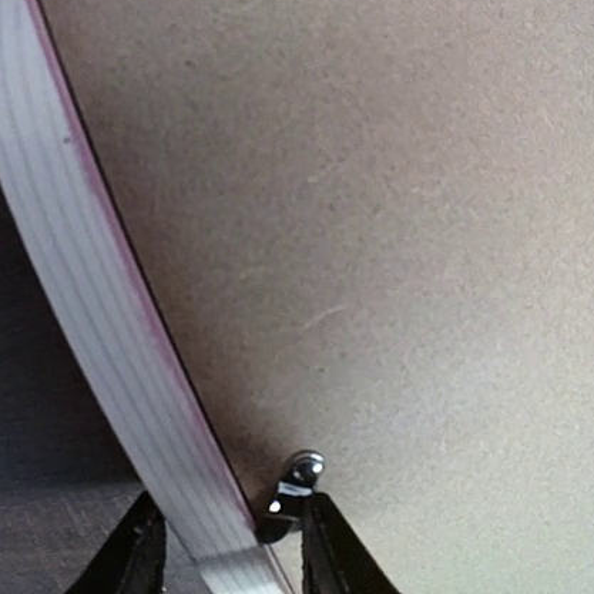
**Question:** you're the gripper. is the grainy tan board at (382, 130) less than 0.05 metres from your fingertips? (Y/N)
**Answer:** N

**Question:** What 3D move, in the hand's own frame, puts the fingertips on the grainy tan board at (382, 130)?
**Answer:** right by 0.025 metres, up by 0.076 metres, forward by 0.018 metres

